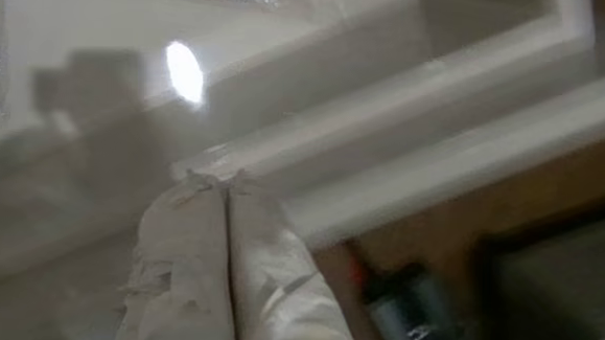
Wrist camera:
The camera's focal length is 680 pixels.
**Question:** what is distance of the point at (216, 74) to the camera
Roughly is fine.
**Answer:** 46 cm

**Question:** what is distance of the point at (185, 5) to the camera
Roughly is fine.
**Answer:** 44 cm

**Question:** what is distance of the point at (538, 289) to the camera
Roughly is fine.
**Answer:** 88 cm

